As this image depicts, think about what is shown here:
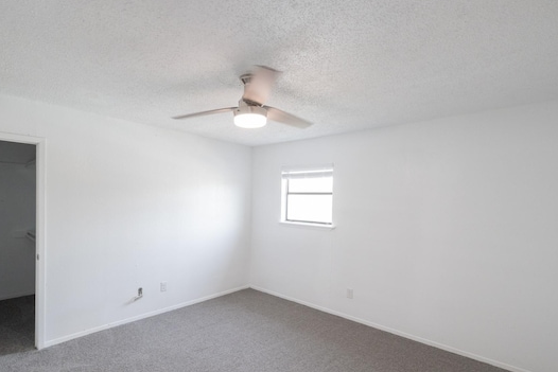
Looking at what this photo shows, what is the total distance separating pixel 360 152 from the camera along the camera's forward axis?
151 inches

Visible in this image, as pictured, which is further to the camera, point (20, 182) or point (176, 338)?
point (20, 182)

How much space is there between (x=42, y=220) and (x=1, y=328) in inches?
57.0

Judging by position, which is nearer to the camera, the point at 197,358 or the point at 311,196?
the point at 197,358

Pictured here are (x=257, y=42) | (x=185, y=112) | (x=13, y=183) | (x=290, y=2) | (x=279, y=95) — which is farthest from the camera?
(x=13, y=183)

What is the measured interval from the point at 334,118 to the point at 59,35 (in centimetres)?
239

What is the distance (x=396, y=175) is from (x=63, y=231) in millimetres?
3543

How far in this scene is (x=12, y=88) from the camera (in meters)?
2.44

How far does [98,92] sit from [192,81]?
0.91m

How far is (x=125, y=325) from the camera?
3283mm

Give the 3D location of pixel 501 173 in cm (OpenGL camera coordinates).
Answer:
(200, 11, -290)

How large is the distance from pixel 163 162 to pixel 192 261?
4.53 ft

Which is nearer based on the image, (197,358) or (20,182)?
(197,358)

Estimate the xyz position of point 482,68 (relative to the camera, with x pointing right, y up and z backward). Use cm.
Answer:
(129, 74, -208)

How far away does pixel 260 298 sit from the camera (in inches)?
174

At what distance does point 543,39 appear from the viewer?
1.74 meters

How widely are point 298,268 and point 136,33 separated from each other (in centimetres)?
350

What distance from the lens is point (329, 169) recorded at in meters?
4.14

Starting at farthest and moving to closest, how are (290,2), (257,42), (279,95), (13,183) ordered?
(13,183) > (279,95) > (257,42) > (290,2)

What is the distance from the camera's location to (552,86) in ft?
7.85

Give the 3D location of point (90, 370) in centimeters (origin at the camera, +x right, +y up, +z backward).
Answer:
(-158, -154, -240)

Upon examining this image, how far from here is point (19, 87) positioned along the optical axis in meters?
2.42

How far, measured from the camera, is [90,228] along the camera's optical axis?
310 cm
